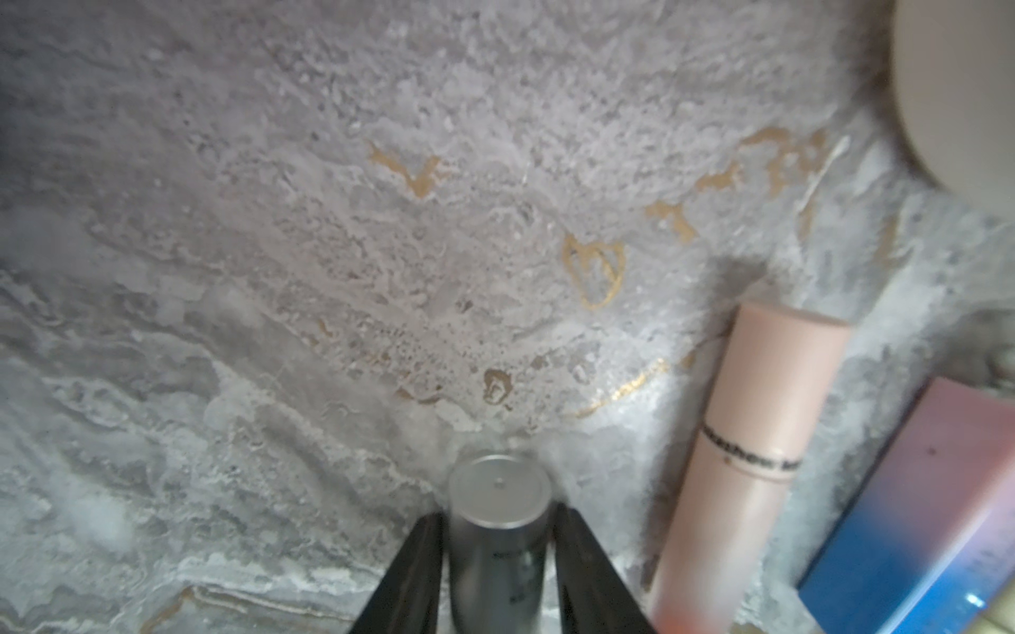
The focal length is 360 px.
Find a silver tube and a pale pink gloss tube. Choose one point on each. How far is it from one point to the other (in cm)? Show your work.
Silver tube: at (498, 492), depth ≈ 8.3 cm
Pale pink gloss tube: at (787, 346), depth ≈ 6.6 cm
Gap in the image plane ≈ 6.3 cm
Depth gap = 8.3 − 6.6 = 1.7 cm
Distance = √(gap in the image plane² + depth gap²) = √(6.3² + 1.7²) = 6.5 cm
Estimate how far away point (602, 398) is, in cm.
8.5
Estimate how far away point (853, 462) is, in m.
0.093
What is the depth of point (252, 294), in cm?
7.6
